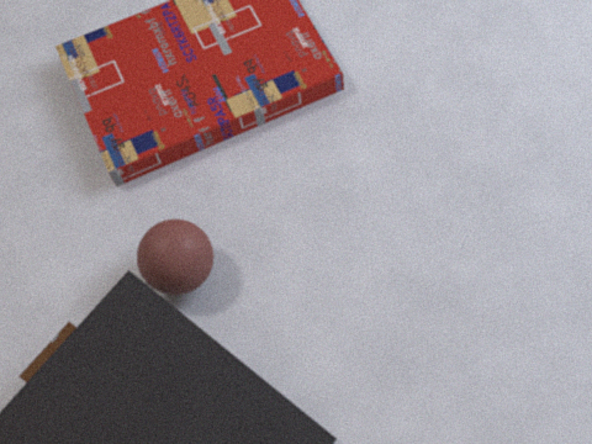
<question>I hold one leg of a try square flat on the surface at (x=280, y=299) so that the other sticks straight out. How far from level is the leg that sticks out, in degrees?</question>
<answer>90</answer>
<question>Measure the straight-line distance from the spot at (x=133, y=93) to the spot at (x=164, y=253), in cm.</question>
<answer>17.2</answer>
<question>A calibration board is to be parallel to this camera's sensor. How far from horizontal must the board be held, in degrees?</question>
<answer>27</answer>
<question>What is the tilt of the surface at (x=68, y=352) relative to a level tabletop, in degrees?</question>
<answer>16</answer>
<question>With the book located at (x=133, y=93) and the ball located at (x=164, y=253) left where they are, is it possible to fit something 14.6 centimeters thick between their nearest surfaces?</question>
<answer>no</answer>
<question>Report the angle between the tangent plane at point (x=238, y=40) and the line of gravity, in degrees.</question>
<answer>90</answer>
